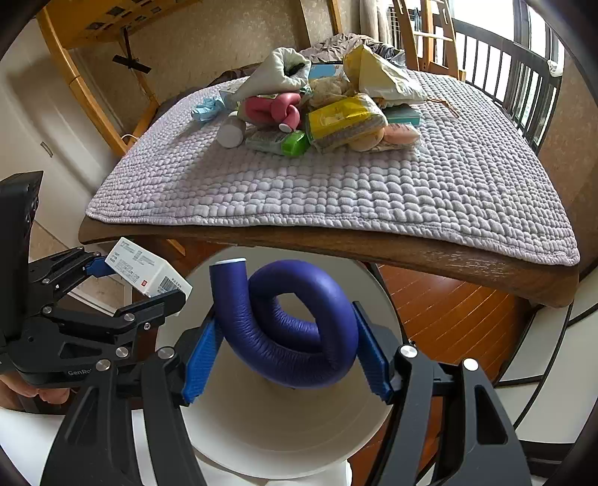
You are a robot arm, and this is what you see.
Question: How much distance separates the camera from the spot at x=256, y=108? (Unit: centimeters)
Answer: Somewhere near 19.5cm.

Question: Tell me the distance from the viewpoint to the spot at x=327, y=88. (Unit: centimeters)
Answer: Close to 20.3cm.

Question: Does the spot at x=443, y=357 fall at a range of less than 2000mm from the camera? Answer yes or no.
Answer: Yes

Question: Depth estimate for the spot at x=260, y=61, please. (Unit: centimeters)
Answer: 175.9cm, roughly.

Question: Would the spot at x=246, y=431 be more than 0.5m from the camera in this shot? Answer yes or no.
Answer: No

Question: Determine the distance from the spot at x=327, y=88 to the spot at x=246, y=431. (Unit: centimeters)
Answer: That's roughly 40.1cm.

